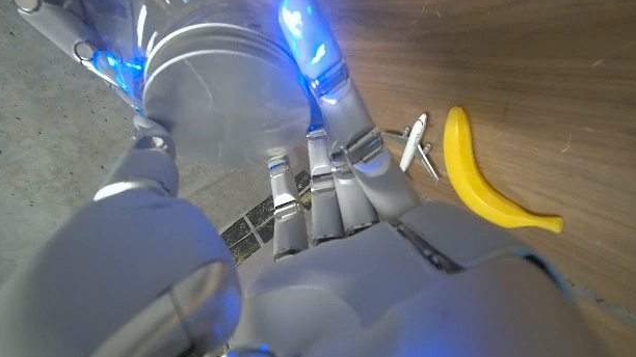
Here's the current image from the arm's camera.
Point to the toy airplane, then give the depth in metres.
(416,146), 0.37 meters
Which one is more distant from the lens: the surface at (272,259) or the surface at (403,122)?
surface at (272,259)
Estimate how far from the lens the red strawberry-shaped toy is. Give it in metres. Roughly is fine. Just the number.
not visible
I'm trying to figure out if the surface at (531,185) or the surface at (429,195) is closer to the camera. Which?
surface at (531,185)
